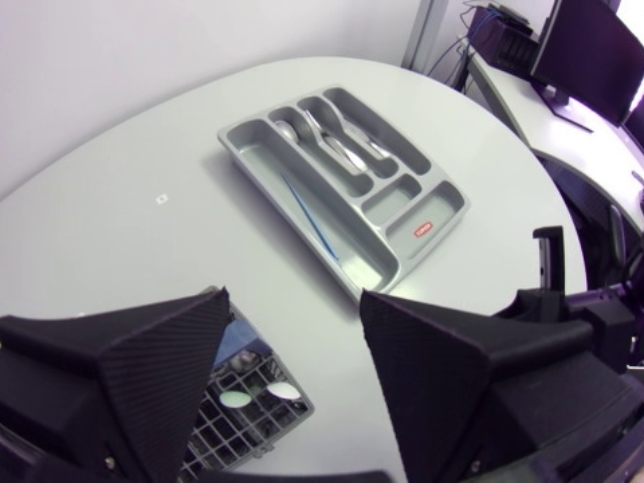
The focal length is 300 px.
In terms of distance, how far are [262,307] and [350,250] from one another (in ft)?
0.500

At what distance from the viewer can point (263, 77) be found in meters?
0.641

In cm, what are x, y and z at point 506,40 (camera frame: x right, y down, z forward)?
(73.3, -73.6, 81.5)

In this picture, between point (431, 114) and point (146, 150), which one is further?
point (431, 114)

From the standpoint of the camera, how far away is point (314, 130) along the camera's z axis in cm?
50.4

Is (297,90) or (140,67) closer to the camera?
(140,67)

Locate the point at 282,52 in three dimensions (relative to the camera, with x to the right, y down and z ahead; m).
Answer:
(-0.098, -0.507, 0.703)

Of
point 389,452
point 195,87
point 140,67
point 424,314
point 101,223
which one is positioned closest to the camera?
point 424,314

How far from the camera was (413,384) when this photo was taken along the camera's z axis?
71mm

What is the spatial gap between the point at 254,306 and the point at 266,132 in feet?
0.958

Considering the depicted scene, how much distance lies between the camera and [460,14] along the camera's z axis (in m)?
0.979

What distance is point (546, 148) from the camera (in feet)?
2.330

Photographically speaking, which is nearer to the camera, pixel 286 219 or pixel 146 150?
pixel 286 219

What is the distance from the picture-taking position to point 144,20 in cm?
39.0

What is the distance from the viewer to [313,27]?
2.279 feet

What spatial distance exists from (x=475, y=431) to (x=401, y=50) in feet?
4.397

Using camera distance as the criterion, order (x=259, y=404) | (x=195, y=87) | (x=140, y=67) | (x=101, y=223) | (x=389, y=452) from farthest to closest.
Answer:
1. (x=195, y=87)
2. (x=140, y=67)
3. (x=101, y=223)
4. (x=389, y=452)
5. (x=259, y=404)

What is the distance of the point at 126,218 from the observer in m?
0.414

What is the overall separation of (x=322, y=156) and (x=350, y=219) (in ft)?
0.470

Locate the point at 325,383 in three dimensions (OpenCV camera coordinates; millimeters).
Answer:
(7, 176, 350)

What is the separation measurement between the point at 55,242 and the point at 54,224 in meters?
0.040

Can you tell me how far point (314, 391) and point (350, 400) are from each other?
0.156 feet

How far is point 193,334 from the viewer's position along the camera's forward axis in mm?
76
